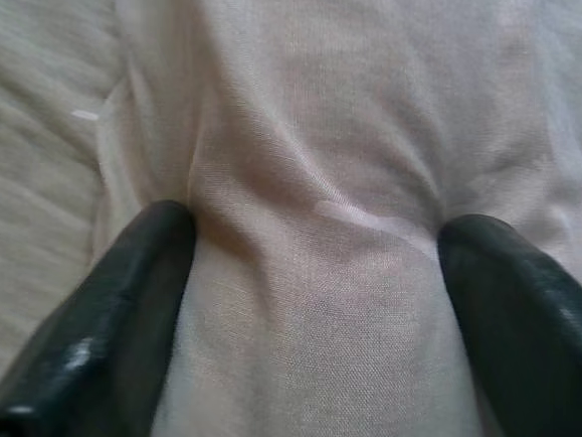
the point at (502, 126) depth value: 9.9 cm
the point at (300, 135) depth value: 8.3 cm
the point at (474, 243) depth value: 8.2 cm
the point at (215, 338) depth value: 8.0 cm
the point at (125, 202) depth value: 11.5 cm
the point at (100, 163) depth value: 12.0 cm
